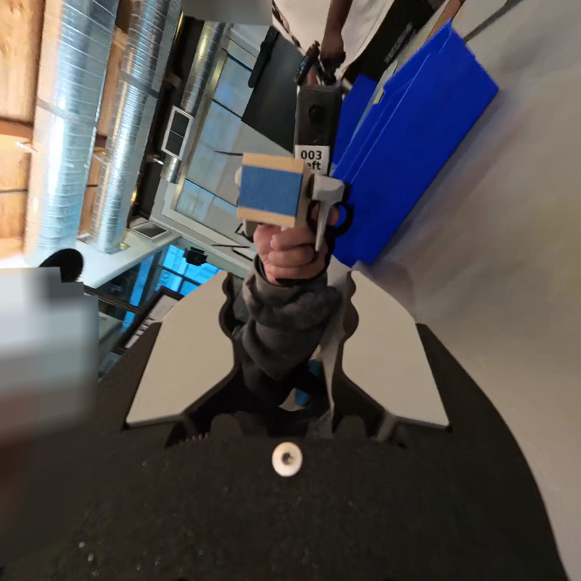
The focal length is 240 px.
Q1. Does the surface at 121,143 sit beyond the 1.9 m mark from the camera? True or false?
A1. True.

Q2. Does the surface at 43,227 sit beyond the 1 m mark from the camera? True or false?
A2. True.

Q3. Does the surface at 58,222 sit beyond the 4 m mark from the camera? True or false?
A3. False.

Q4. Does the surface at 139,410 sit beyond the 0.1 m mark from the camera? True or false?
A4. False.

Q5. Does the surface at 370,369 sit beyond the 0.1 m mark from the camera? True or false?
A5. False.

